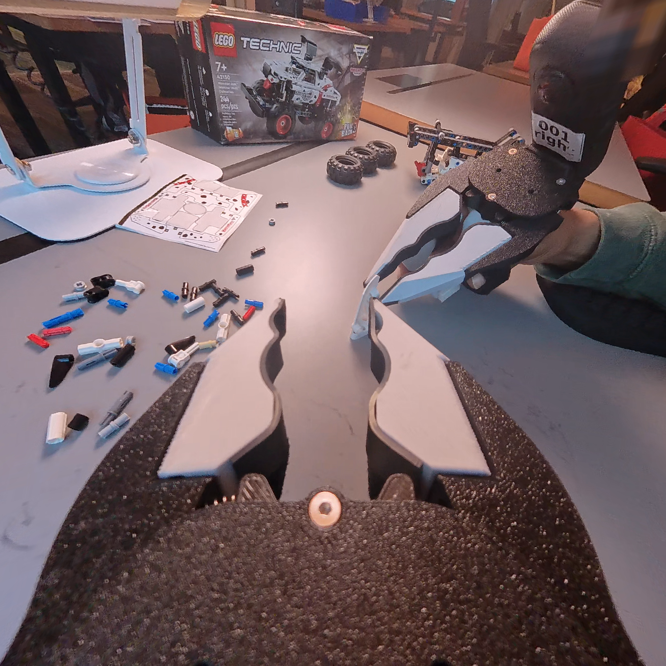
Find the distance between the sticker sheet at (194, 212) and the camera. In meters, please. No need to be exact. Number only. 0.31
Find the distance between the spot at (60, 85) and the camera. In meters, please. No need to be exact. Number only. 1.29
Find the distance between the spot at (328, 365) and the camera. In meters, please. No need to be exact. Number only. 0.22
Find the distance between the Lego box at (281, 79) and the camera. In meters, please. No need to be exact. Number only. 0.42
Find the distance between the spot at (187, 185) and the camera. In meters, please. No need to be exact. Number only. 0.34
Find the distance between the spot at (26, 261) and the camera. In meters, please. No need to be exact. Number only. 0.24
